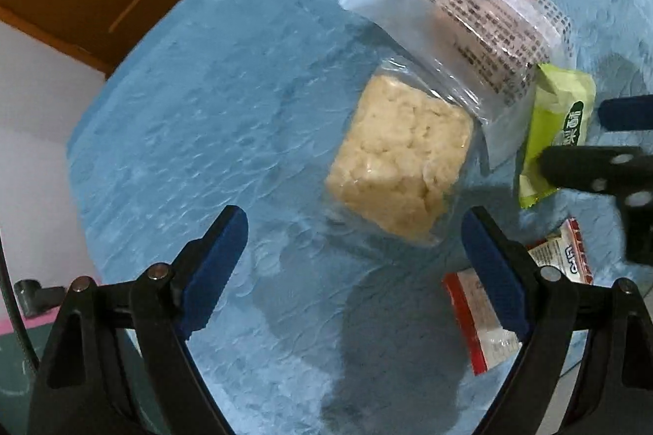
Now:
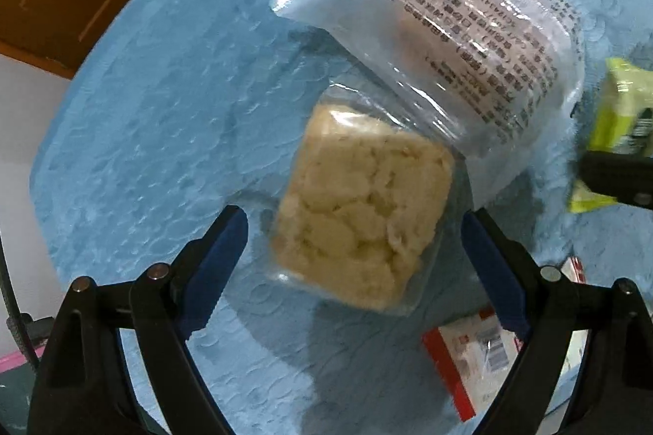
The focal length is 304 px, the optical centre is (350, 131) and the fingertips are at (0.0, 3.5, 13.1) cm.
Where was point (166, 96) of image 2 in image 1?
[232, 69]
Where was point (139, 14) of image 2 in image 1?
[204, 1]
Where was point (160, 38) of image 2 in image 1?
[227, 22]
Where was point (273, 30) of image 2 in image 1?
[332, 22]
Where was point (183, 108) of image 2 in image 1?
[248, 79]
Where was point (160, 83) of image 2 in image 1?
[226, 59]
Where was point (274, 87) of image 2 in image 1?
[331, 67]
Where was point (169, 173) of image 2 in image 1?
[229, 134]
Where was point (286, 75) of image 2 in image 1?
[342, 57]
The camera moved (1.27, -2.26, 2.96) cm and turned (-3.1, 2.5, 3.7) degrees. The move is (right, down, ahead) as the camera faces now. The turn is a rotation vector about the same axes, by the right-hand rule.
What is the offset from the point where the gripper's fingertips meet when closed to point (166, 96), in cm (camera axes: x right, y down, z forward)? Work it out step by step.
Match in image 1: (232, 69)
Lens distortion: too large to triangulate
Estimated depth ≈ 12.9 cm
Right of the camera ≈ -9.0 cm
Down from the camera ≈ -1.7 cm
Offset = (right, down, depth) − fingertips = (-9.0, -1.7, 12.9) − (0.0, 3.5, 13.1) = (-9.0, -5.2, -0.2) cm
Would the fingertips close on that exact spot? no
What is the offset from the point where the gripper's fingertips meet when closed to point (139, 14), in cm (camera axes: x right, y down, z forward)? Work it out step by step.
Match in image 1: (204, 1)
Lens distortion: too large to triangulate
Estimated depth ≈ 14.0 cm
Right of the camera ≈ -12.6 cm
Down from the camera ≈ -7.0 cm
Offset = (right, down, depth) − fingertips = (-12.6, -7.0, 14.0) − (0.0, 3.5, 13.1) = (-12.6, -10.5, 0.9) cm
Would the fingertips close on that exact spot? no
